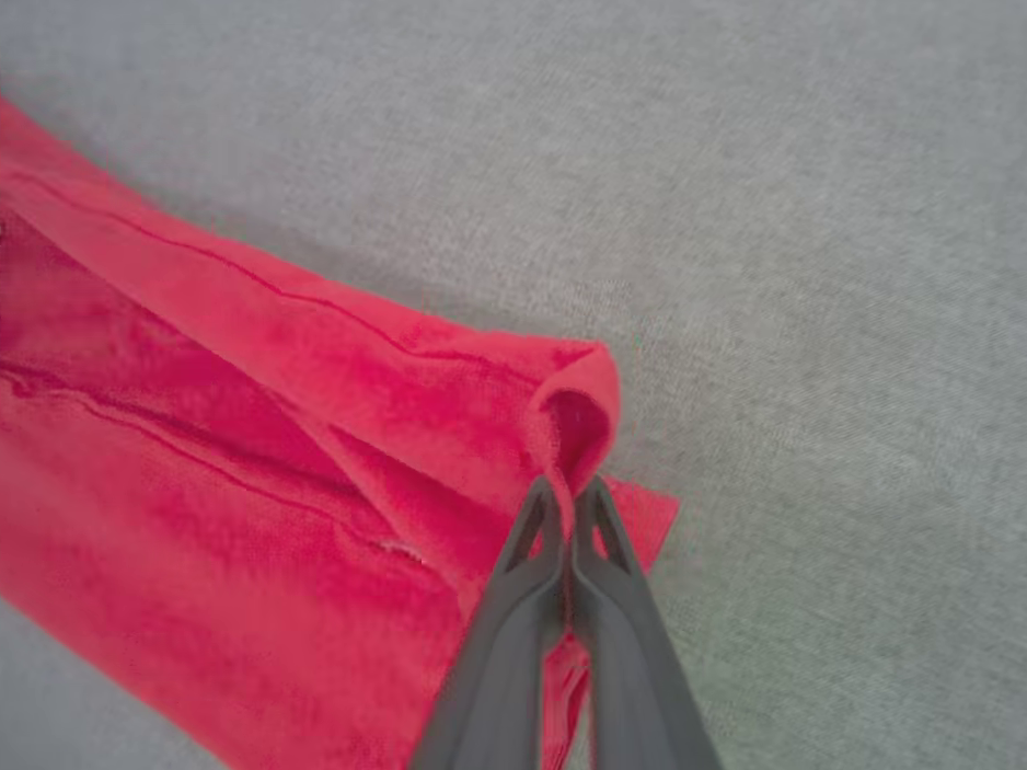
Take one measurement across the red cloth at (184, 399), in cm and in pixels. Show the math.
Actual span ~ 14.7 cm
Edge pixels: (70, 646), (254, 250)
Apparent span = sqrt((254 - 70)**2 + (646 - 250)**2) = 437 px
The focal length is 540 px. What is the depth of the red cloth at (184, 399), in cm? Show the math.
Distance from the camera = focal length * actual span / apparent span = 540 * 14.7 / 437 = 18.2 cm
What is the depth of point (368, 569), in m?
0.16
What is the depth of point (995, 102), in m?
0.19
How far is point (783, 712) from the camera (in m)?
0.14
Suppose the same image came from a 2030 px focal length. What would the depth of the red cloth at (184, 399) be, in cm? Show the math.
Distance from the camera = focal length * actual span / apparent span = 2030 * 14.7 / 437 = 68.3 cm
